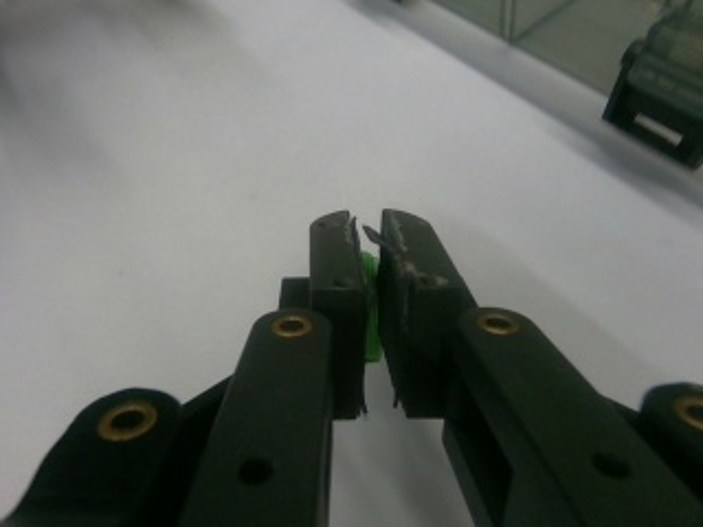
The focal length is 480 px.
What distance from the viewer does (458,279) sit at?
83 millimetres

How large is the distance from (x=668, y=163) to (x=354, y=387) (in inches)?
4.22

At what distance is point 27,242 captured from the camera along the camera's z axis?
0.565 ft

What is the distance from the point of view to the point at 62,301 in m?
0.155

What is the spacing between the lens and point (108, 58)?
0.218 meters

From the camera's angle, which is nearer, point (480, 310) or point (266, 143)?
point (480, 310)

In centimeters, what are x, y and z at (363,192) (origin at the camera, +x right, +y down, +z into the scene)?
(0.4, -2.2, 14.7)

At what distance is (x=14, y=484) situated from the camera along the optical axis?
127mm

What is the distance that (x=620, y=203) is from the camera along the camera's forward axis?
12.8 cm

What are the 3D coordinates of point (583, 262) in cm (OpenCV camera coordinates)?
(5.8, 0.0, 12.2)

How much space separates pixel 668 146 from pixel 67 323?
183 mm

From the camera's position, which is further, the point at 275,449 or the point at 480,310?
the point at 480,310

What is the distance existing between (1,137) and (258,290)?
0.163 metres

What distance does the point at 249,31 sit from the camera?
20.1cm

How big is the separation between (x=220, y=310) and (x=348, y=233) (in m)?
0.058

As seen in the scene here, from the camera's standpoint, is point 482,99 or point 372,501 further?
point 482,99

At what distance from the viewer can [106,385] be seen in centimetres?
13.5
